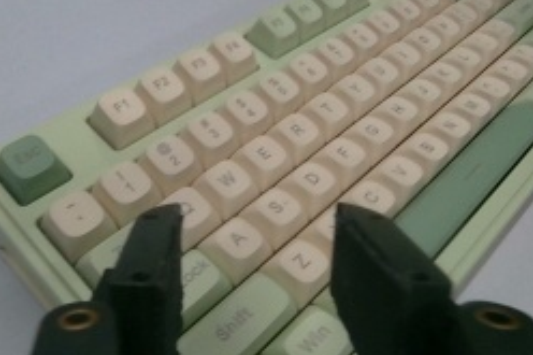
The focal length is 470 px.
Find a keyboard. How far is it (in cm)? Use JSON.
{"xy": [400, 95], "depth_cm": 19.7}
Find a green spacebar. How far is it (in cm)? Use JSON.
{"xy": [443, 205], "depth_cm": 16.5}
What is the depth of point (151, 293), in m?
0.072
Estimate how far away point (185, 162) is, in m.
0.160
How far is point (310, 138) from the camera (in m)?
0.176
